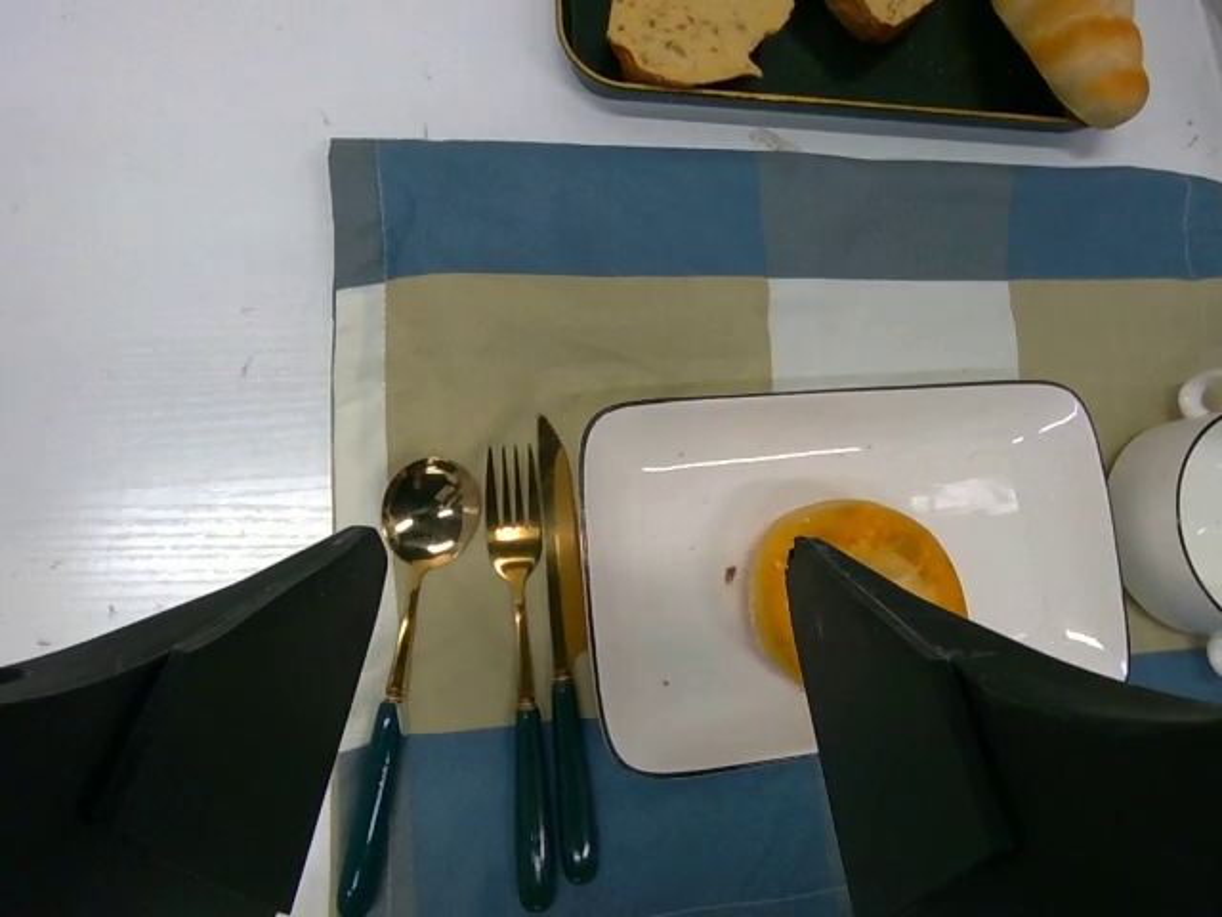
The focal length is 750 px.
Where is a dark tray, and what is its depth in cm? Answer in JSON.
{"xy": [957, 67], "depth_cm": 39.6}
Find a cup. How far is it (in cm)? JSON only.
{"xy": [1165, 482], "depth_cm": 33.9}
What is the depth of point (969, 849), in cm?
7.9
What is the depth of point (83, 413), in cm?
30.4
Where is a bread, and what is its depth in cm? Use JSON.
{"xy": [669, 42], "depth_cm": 34.6}
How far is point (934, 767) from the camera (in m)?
0.087
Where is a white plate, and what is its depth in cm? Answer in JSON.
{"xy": [995, 463], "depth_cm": 35.7}
